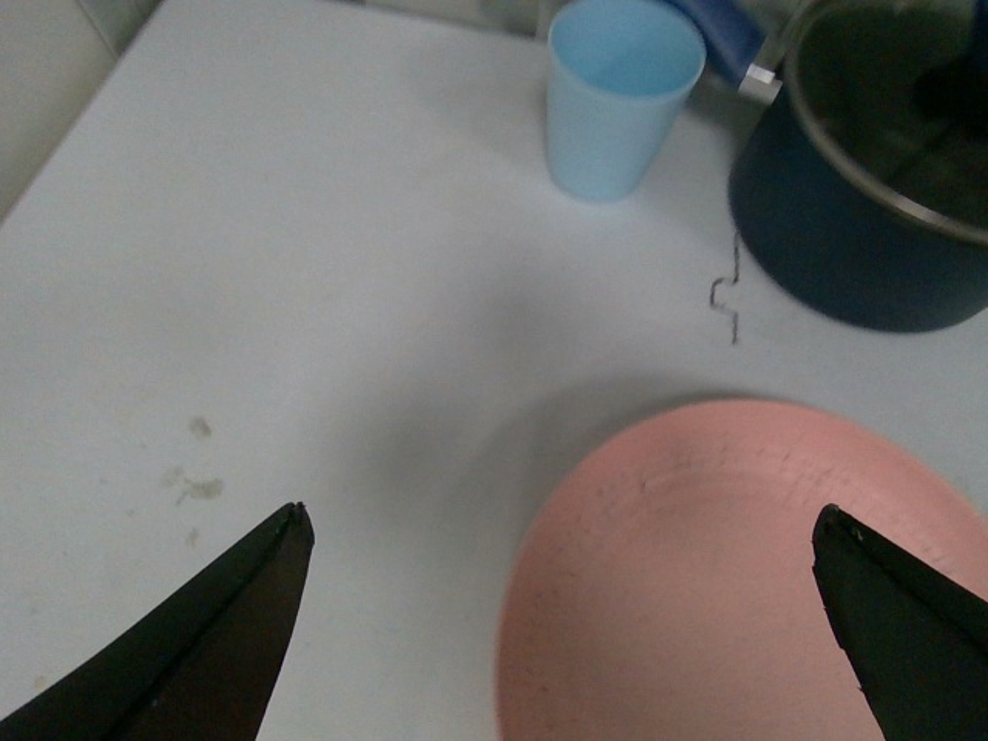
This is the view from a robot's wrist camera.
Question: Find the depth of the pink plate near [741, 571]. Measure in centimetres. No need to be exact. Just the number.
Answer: 27

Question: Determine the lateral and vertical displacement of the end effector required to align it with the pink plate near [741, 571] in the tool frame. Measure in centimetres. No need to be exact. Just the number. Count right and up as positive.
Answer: [10, -14]

